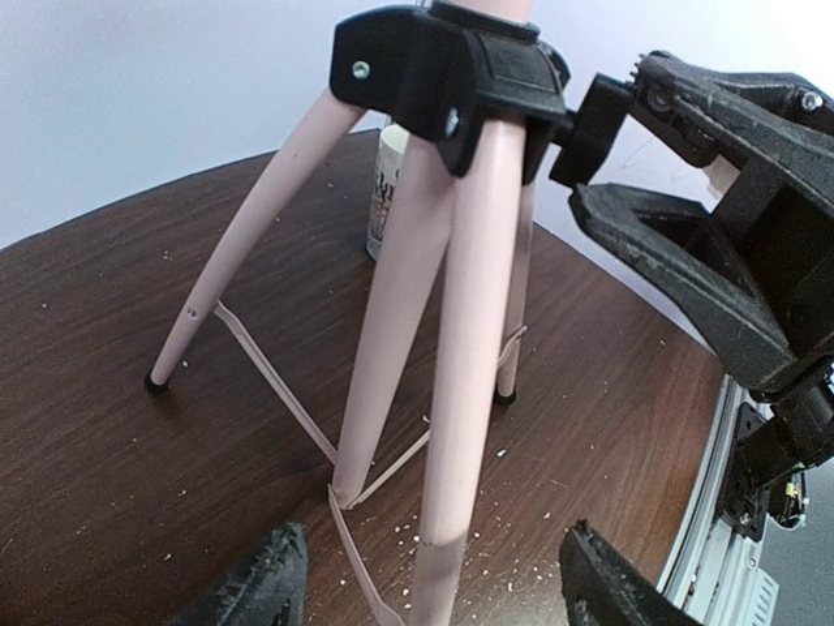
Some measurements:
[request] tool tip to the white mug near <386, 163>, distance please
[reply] 14.3 in.
